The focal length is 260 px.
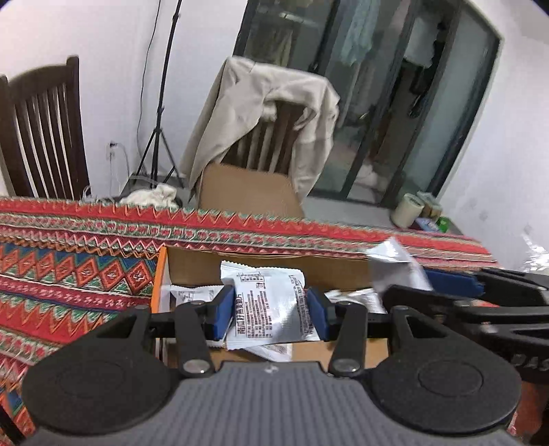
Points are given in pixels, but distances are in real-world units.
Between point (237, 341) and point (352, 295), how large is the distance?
0.235 metres

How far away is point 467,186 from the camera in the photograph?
6.742ft

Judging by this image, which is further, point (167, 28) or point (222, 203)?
point (167, 28)

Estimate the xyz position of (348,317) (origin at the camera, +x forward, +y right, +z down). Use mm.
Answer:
(88, 28, 33)

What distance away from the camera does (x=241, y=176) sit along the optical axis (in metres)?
0.987

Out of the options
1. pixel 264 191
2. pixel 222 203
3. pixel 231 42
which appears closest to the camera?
pixel 222 203

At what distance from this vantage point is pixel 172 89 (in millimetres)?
1227

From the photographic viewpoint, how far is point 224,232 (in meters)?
0.385

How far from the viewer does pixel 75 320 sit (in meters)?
0.204

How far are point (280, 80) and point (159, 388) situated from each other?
101.4 cm

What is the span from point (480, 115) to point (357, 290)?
105.51 inches

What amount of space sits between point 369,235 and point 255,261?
294mm

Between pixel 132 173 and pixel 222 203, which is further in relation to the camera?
pixel 132 173

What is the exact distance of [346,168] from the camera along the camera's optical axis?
2.087 meters

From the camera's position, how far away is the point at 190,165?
1.007m

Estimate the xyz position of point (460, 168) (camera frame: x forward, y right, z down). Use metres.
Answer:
(2.068, 1.928, -0.619)

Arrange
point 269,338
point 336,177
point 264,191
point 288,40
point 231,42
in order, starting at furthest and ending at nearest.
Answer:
1. point 336,177
2. point 288,40
3. point 231,42
4. point 264,191
5. point 269,338

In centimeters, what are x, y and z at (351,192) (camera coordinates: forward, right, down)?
(220.6, 70.1, -31.7)

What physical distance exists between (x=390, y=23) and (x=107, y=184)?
7.831 feet

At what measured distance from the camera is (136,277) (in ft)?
0.908

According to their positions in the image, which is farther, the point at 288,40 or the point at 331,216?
the point at 331,216

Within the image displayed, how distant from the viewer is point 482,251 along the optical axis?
0.594 metres

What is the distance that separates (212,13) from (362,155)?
1524 millimetres
